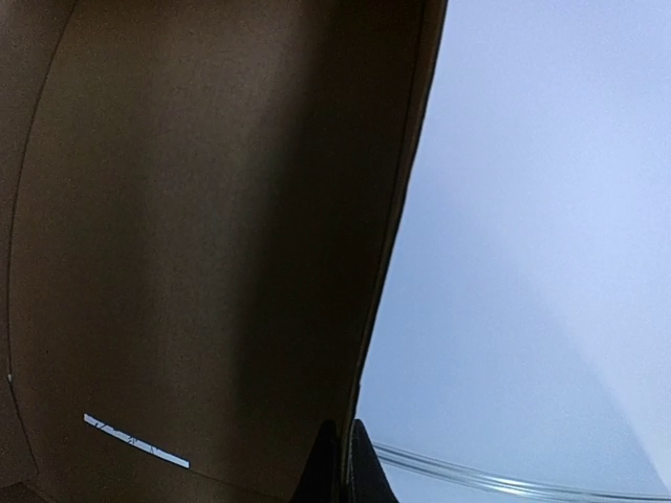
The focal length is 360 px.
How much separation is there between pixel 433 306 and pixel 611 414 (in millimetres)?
457

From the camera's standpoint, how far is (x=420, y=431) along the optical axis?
0.69m

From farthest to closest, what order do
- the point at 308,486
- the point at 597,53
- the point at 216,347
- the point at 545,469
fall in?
the point at 545,469, the point at 597,53, the point at 216,347, the point at 308,486

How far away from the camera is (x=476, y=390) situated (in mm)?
632

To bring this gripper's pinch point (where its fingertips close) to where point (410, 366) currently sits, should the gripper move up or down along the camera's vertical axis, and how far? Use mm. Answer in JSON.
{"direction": "down", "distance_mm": 181}

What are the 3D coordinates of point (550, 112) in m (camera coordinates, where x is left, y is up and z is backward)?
(-0.363, 0.233, -0.503)

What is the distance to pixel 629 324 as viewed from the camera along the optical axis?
0.49 meters

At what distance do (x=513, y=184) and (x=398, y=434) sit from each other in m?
0.57

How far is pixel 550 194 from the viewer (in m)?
0.53

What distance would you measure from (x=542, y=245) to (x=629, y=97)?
12.52 inches

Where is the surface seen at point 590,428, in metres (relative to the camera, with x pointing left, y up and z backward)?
(-0.521, -0.367, -0.542)

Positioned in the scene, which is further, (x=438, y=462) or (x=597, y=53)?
(x=438, y=462)

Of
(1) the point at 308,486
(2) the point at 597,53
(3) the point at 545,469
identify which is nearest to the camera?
(1) the point at 308,486

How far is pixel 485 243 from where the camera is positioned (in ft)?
1.93

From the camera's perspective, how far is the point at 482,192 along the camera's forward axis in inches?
22.65

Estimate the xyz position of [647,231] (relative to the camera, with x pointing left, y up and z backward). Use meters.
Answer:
(-0.543, 0.032, -0.461)

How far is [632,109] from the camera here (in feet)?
1.43

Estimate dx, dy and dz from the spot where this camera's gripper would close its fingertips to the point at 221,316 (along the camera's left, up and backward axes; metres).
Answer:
(0.050, 0.024, -0.051)

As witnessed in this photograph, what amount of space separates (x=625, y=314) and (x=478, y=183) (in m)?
0.37

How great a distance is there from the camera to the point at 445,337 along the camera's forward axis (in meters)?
0.64

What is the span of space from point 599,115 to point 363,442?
0.65 meters

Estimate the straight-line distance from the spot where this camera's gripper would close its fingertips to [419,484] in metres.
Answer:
0.74

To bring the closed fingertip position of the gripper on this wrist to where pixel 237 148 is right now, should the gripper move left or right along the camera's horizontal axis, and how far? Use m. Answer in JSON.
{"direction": "left", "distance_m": 0.043}

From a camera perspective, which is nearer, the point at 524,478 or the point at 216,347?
the point at 216,347

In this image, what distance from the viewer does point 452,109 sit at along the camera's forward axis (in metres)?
0.57

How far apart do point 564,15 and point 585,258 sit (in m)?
0.44

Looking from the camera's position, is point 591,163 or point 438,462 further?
point 438,462
